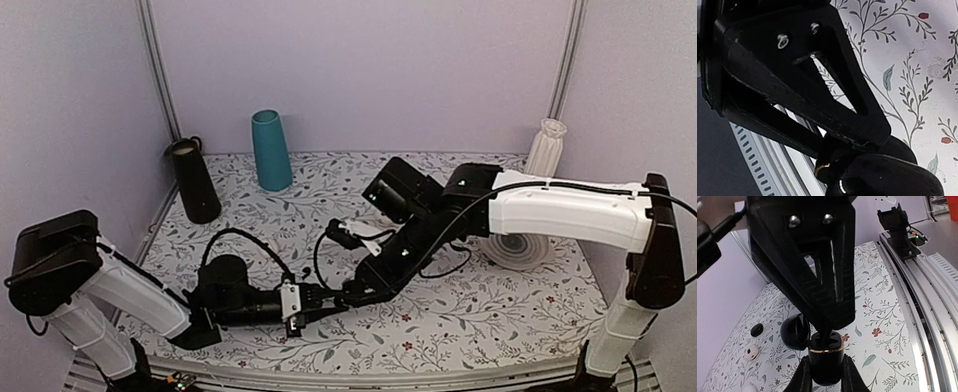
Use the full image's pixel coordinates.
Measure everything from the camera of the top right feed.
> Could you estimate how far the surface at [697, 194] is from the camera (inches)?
17.1 in.
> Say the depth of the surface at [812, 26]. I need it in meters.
0.105 m.
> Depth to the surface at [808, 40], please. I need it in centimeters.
10.8 cm.
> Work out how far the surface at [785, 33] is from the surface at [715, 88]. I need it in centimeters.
5.1 cm.
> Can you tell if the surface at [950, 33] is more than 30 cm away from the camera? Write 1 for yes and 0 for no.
0
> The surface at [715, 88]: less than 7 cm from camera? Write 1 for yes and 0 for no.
0
